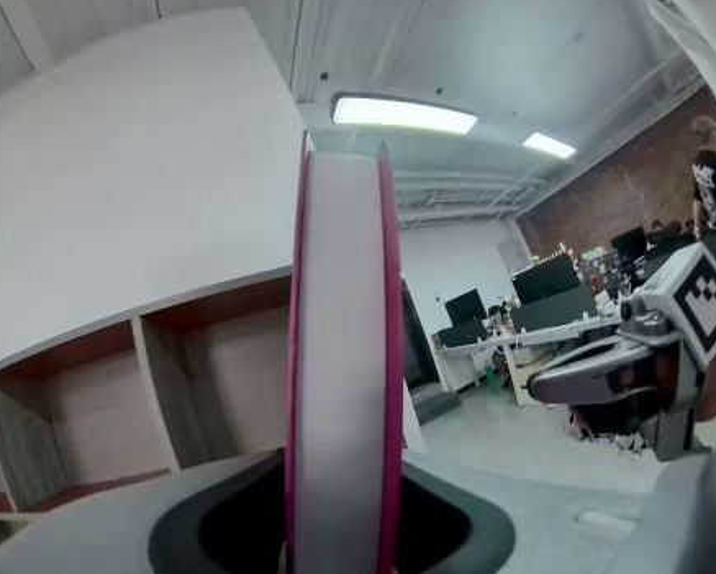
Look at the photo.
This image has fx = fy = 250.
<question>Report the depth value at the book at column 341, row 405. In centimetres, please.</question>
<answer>~7.5 centimetres.</answer>
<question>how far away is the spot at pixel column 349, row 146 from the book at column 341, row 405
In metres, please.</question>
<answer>~2.219 metres.</answer>
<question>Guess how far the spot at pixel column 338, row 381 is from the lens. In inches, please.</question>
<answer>~3.0 inches.</answer>
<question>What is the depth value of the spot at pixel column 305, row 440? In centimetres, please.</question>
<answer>~6.9 centimetres.</answer>
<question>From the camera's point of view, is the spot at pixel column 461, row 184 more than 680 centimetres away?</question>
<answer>No.</answer>
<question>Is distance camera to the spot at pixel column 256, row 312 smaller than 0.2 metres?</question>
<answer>No.</answer>
